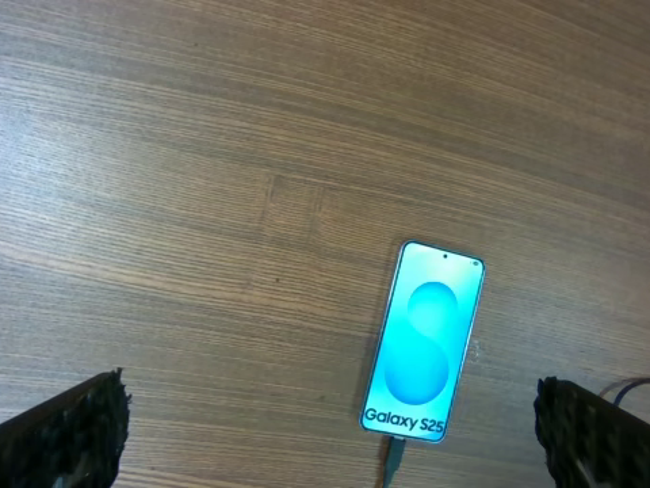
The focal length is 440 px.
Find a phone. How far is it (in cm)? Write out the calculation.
Pixel: (438, 283)
Opposite edges: (399, 436), (445, 250)
Apparent span = √((445 − 399)² + (436 − 250)²) = 192 px
Actual span ≈ 14.5 cm
Depth = focal length × actual span ÷ apparent span = 440 × 14.5 ÷ 192 = 33.2 cm
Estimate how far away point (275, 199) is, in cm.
31.9
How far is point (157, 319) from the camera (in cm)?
30.3
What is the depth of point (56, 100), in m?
0.290
